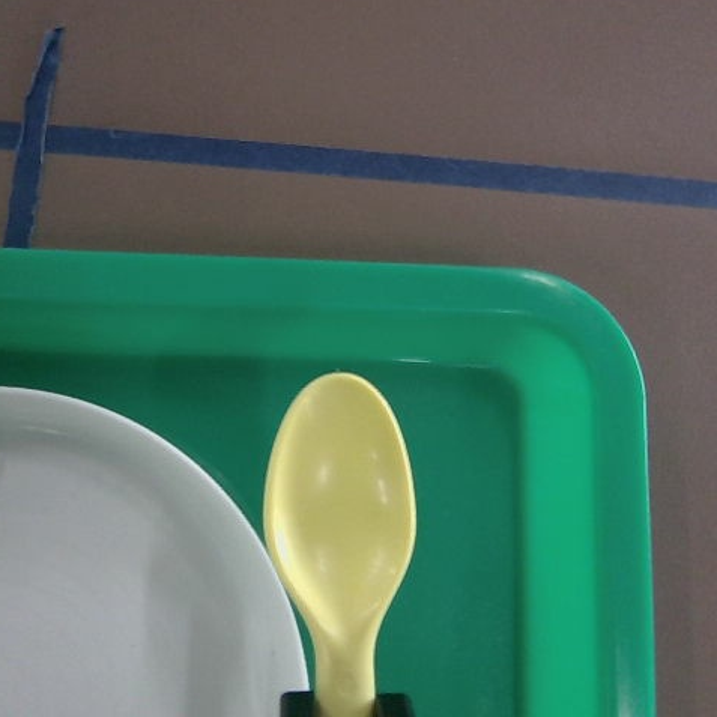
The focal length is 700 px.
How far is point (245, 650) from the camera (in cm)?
20.2
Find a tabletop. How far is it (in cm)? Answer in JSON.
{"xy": [341, 71], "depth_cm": 24.2}
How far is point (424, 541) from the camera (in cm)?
22.0
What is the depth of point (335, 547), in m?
0.152
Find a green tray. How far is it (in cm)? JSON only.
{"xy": [565, 319], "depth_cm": 20.1}
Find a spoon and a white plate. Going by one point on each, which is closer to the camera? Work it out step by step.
Spoon: at (341, 514), depth: about 15.5 cm
White plate: at (84, 595), depth: about 20.6 cm
Depths: 15.5 < 20.6
Closer to the camera: spoon
